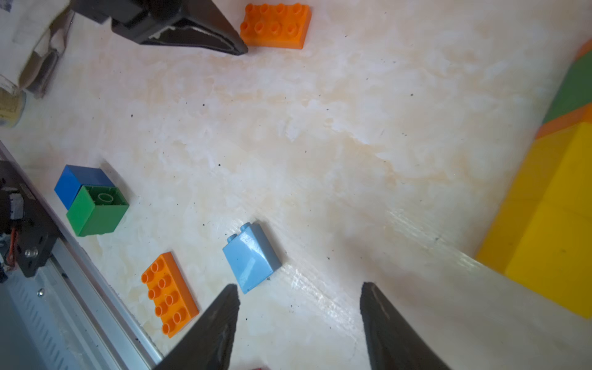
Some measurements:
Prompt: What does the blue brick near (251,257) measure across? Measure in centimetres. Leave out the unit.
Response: 3.6

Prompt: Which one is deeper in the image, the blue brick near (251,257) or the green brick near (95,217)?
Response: green brick

